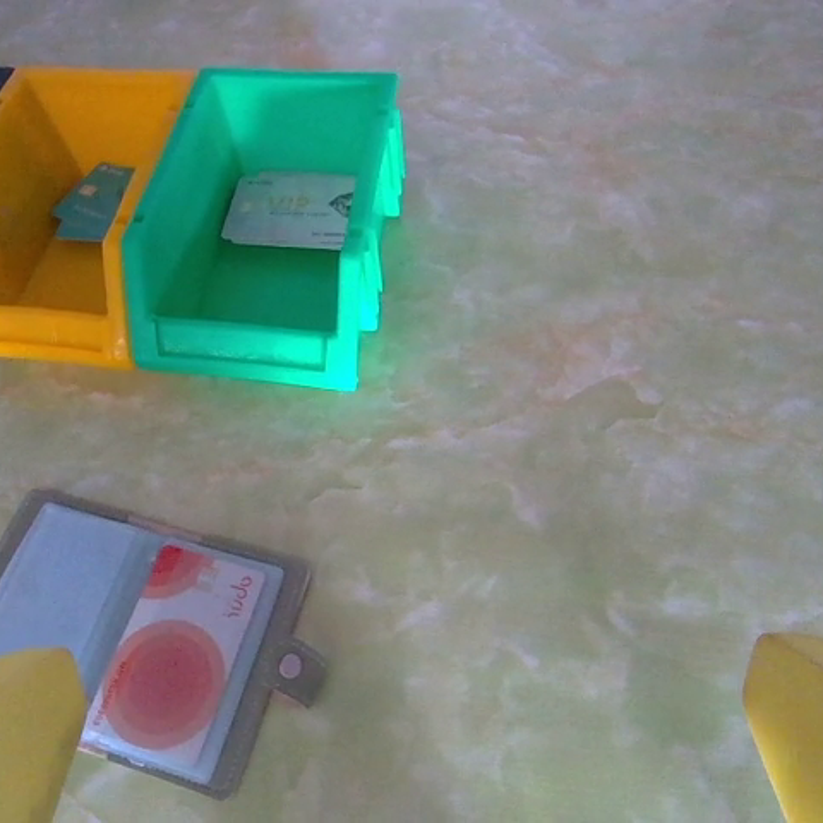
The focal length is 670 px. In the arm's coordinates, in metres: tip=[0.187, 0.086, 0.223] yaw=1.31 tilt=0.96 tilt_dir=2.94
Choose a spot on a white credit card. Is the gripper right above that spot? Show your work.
White credit card: at (283, 210)
Going straight down, the gripper lands at: (463, 756)
Error right in the image ~ -0.092 m
Error up in the image ~ 0.306 m
Image right, in the arm's axes = (cos(yaw), sin(yaw)) = (cos(1.31), sin(1.31)) = (0.258, 0.966)
Image up, in the arm's axes = (-sin(yaw), cos(yaw)) = (-0.966, 0.258)
Move = error right * image right + error up * image up = -0.092 * (0.258, 0.966) + 0.306 * (-0.966, 0.258) = (-0.319, -0.010) m
Goal = tip + move = (0.187, 0.086) + (-0.319, -0.010) = (-0.132, 0.076) m
Length of the move = sqrt((-0.319)**2 + (-0.010)**2) = 0.319 m
Lined up (within 0.02 m)? 0.319 >= 0.02, so no
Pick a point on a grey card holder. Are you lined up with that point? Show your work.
Grey card holder: at (174, 618)
Going straight down, the gripper lands at: (463, 756)
Error right in the image ~ -0.130 m
Error up in the image ~ 0.060 m
Image right, in the arm's axes = (cos(yaw), sin(yaw)) = (cos(1.31), sin(1.31)) = (0.258, 0.966)
Image up, in the arm's axes = (-sin(yaw), cos(yaw)) = (-0.966, 0.258)
Move = error right * image right + error up * image up = -0.130 * (0.258, 0.966) + 0.060 * (-0.966, 0.258) = (-0.091, -0.110) m
Goal = tip + move = (0.187, 0.086) + (-0.091, -0.110) = (0.096, -0.024) m
Length of the move = sqrt((-0.091)**2 + (-0.110)**2) = 0.143 m
Lined up (within 0.02 m)? 0.143 >= 0.02, so no
